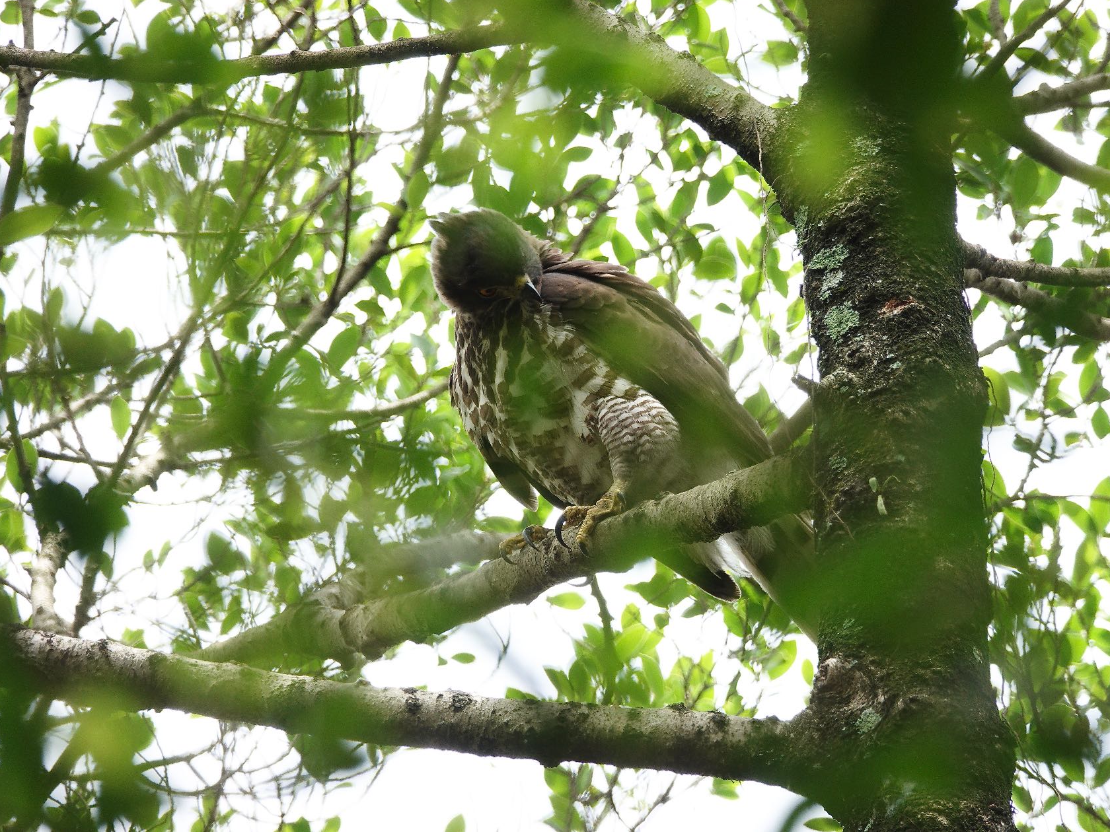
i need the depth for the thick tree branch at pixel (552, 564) roughly 1.033 m
